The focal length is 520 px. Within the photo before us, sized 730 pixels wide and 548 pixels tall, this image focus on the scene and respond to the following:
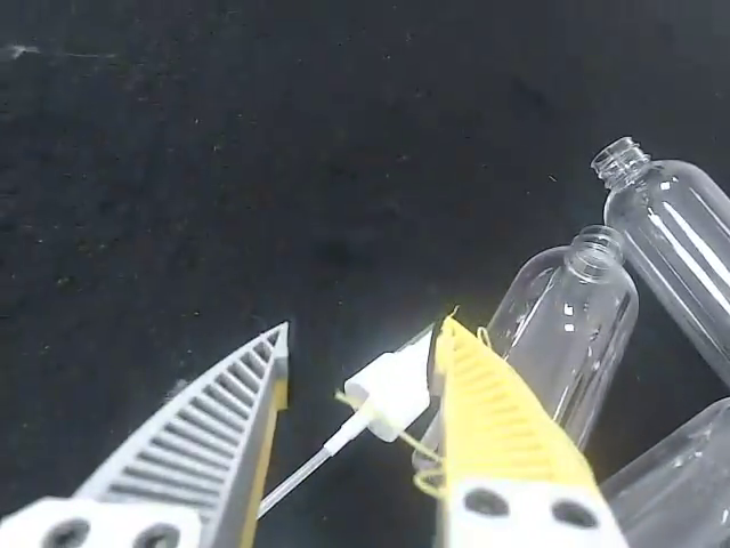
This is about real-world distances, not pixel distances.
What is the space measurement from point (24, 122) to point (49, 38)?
5.1cm

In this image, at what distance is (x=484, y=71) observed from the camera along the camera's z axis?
0.875ft

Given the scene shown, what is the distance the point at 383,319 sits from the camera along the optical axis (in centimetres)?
19.5

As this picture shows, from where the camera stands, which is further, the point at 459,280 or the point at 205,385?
the point at 459,280

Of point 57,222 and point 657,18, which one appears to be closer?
point 57,222

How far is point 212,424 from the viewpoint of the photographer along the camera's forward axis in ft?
0.32

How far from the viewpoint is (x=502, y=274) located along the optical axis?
21.2 cm

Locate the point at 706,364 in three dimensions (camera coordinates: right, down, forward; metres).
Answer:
(0.142, 0.039, 0.206)

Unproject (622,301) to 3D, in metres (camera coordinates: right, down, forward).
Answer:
(0.092, 0.012, 0.176)

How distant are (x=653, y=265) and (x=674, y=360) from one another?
0.04m

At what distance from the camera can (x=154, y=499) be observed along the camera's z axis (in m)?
0.08

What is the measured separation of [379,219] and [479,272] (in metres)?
0.05

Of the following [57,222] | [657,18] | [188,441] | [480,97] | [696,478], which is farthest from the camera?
[657,18]

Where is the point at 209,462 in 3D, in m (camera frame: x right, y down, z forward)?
(-0.024, 0.033, 0.088)

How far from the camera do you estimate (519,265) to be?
8.50 inches

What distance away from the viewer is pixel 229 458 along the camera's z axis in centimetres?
8.9

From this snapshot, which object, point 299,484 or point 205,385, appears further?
point 299,484

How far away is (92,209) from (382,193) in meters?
0.12

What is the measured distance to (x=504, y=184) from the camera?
0.23 meters

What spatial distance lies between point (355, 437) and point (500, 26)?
235 millimetres

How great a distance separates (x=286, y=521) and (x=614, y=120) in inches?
9.50

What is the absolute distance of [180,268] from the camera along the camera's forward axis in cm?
19.3

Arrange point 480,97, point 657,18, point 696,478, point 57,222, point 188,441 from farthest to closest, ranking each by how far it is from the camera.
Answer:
point 657,18
point 480,97
point 57,222
point 696,478
point 188,441
